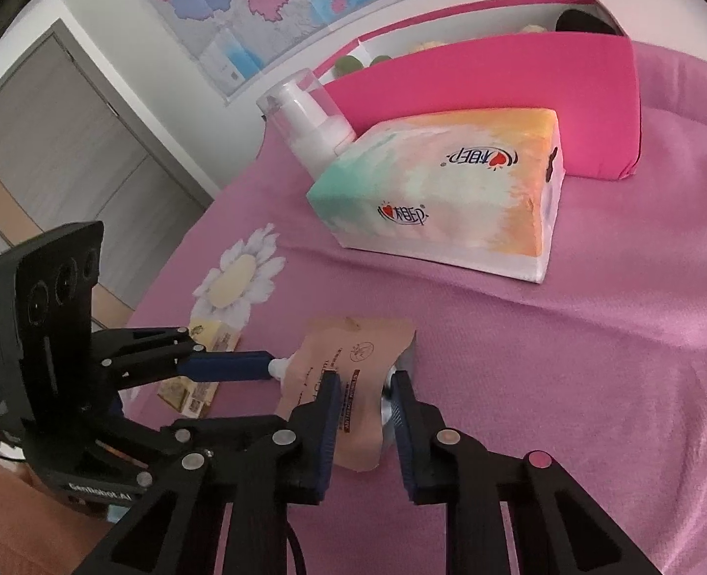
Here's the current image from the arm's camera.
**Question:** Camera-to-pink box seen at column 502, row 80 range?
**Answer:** Approximately 119 mm.

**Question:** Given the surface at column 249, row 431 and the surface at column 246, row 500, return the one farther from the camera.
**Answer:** The surface at column 249, row 431.

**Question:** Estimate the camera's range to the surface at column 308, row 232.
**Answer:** Approximately 237 mm.

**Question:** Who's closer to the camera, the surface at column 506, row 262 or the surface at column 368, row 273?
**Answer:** The surface at column 506, row 262.

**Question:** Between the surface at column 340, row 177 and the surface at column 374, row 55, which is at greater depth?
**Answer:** The surface at column 374, row 55.

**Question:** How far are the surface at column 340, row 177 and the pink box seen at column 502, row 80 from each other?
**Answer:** Approximately 107 mm.

